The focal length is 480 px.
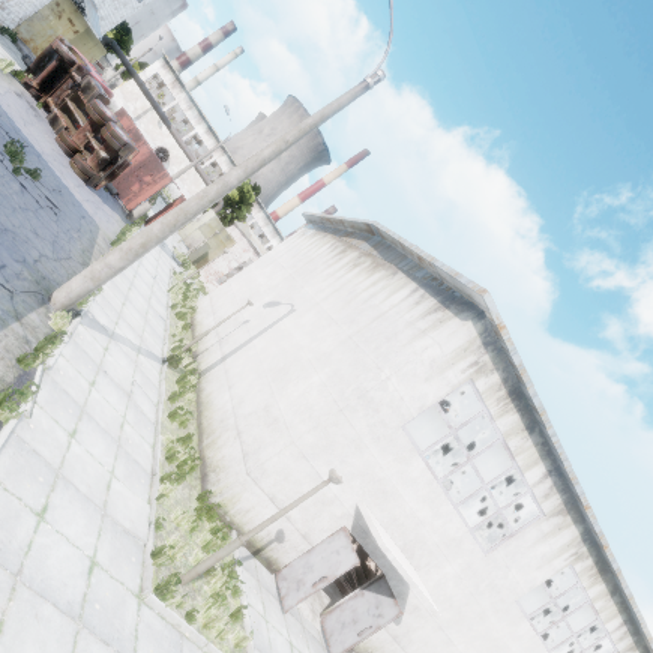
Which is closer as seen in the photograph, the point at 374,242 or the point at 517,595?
the point at 517,595

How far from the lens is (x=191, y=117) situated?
61.6m

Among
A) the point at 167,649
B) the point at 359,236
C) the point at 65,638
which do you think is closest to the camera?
the point at 65,638

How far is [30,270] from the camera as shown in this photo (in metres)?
10.3

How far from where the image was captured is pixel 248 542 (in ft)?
38.7

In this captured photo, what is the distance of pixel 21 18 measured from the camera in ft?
86.7

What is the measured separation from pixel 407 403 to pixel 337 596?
8791mm

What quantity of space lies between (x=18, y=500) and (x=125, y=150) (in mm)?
18868

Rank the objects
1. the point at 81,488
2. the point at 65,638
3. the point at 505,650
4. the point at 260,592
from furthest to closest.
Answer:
the point at 505,650
the point at 260,592
the point at 81,488
the point at 65,638

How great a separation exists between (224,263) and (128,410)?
25.9 metres

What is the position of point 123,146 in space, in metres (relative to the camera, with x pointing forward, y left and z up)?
(20.75, 9.05, 8.00)

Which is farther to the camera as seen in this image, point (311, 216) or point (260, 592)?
point (311, 216)

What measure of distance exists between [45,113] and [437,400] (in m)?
23.5

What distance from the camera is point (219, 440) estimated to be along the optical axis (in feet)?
42.5

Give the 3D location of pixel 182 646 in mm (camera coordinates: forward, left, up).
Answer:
(7120, 2217, -4889)

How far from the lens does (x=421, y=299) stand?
13401 millimetres

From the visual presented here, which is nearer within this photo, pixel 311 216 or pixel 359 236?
pixel 359 236

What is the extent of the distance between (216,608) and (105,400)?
15.3ft

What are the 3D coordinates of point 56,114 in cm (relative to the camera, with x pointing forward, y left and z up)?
(2209, 1297, 1012)

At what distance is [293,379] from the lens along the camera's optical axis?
1355 centimetres

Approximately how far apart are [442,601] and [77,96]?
2579cm

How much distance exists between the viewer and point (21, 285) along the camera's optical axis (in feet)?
30.9

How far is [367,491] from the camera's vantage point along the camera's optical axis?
40.4 feet
